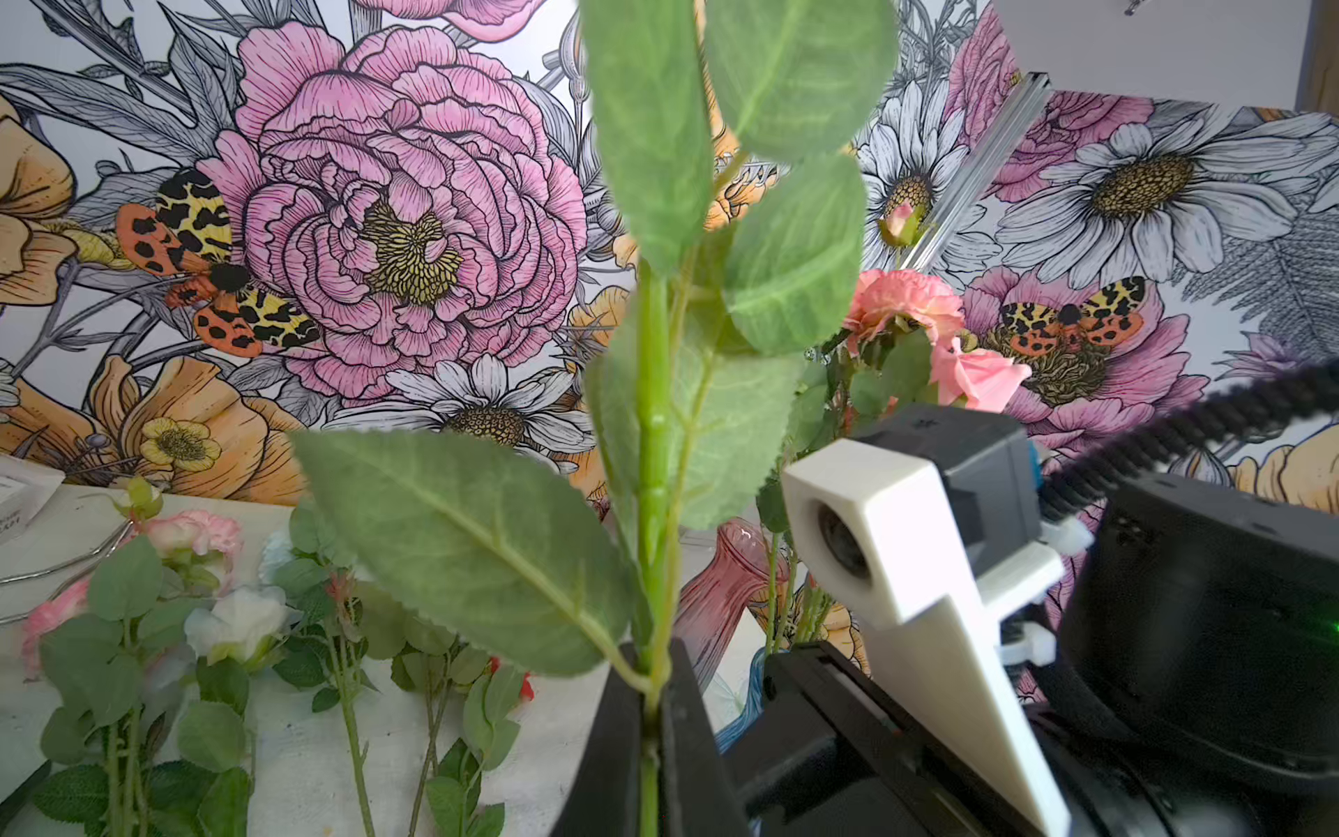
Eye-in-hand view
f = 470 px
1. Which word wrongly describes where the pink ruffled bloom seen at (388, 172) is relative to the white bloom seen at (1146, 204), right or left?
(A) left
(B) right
(B)
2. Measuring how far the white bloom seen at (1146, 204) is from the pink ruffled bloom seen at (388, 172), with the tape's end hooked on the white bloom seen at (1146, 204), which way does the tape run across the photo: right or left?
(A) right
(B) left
(B)
